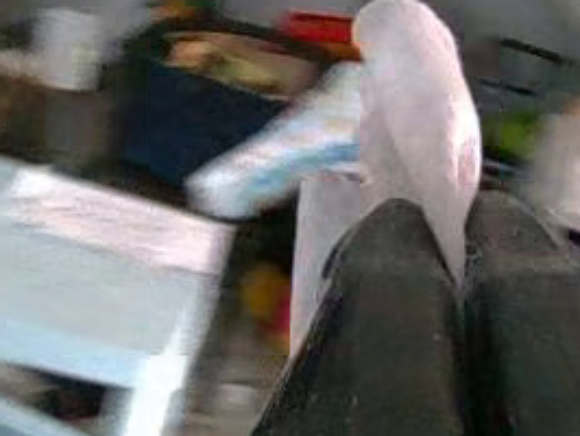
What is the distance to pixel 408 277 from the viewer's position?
71mm

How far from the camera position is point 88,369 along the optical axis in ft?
3.298

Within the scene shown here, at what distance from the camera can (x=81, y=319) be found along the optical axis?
1055mm

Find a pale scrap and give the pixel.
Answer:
(415,125)

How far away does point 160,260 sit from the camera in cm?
126.2
